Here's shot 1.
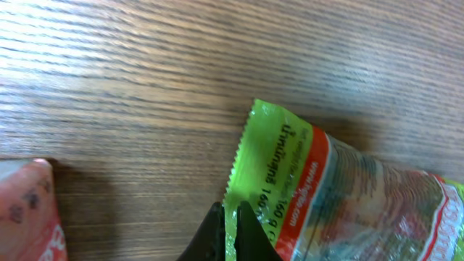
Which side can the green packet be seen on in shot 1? right
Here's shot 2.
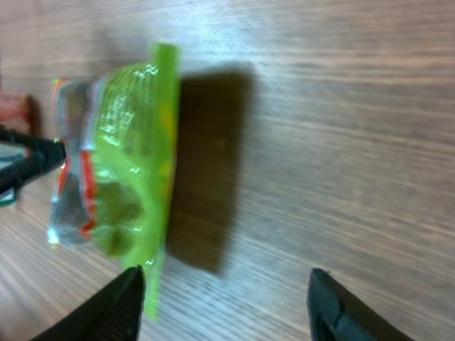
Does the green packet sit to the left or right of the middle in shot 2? left
